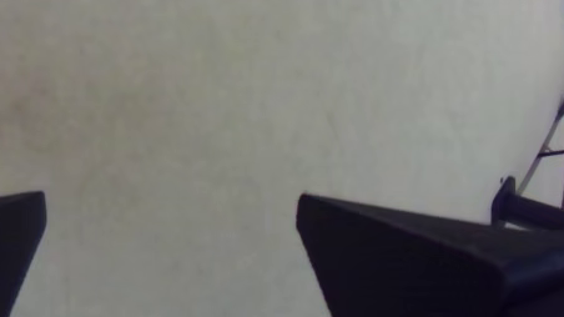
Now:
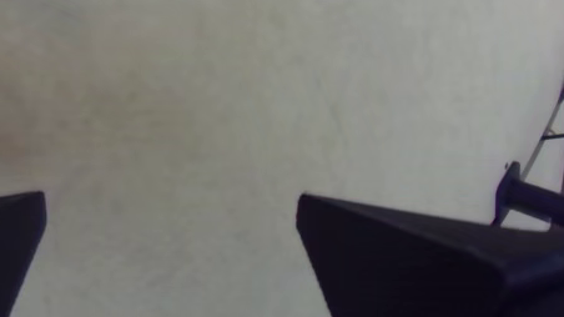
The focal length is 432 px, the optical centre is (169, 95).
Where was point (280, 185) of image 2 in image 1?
[280, 185]
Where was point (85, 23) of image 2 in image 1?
[109, 32]
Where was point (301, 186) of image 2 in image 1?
[301, 187]
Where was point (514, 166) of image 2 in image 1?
[510, 180]
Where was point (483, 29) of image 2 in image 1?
[477, 46]
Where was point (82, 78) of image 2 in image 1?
[106, 80]
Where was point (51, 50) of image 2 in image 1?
[79, 55]
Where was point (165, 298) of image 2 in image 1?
[172, 286]
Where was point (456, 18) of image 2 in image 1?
[449, 35]
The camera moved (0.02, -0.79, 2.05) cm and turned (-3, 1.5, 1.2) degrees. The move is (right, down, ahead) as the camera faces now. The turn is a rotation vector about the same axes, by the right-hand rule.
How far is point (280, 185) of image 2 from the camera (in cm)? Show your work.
In image 1: (280, 185)
Lens distortion: small
With the camera's turn undone = (280, 185) rotated by (3, -1.5, -1.2) degrees = (269, 159)
Shift in y = 159 − 185 = -26 px
Pixels from centre = 159 − 95 = 64 px
Depth = (focal length × move down − pixels from centre × move ahead) ÷ shift = (432 × (-0.79) − 64 × 2.05) ÷ (-26) = (-341.28 − 131.2) ÷ (-26) = -472.48 ÷ (-26) = 18.2 cm
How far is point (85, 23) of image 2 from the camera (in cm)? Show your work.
In image 1: (109, 32)
Lens distortion: small
With the camera's turn undone = (109, 32) rotated by (3, -1.5, -1.2) degrees = (95, 10)
Shift in y = 10 − 23 = -13 px
Pixels from centre = 10 − 95 = -85 px
Depth = (focal length × move down − pixels from centre × move ahead) ÷ shift = (432 × (-0.79) − (-85) × 2.05) ÷ (-13) = (-341.28 − (-174.25)) ÷ (-13) = -167.03 ÷ (-13) = 12.8 cm
